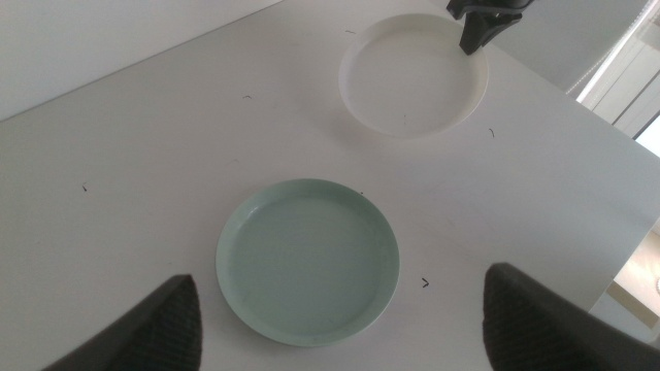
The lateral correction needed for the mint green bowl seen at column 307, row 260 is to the left.
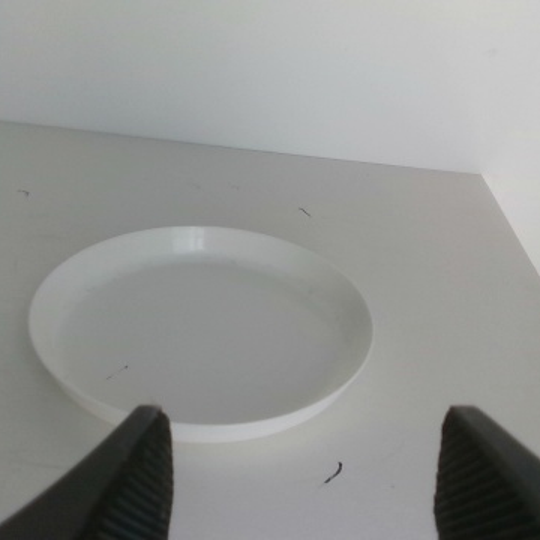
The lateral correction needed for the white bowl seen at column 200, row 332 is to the left.
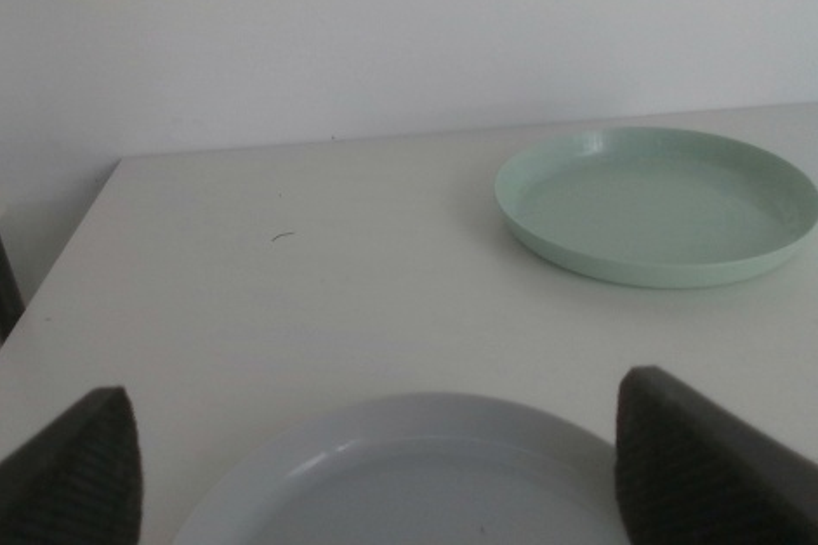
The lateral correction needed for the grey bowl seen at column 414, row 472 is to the right.
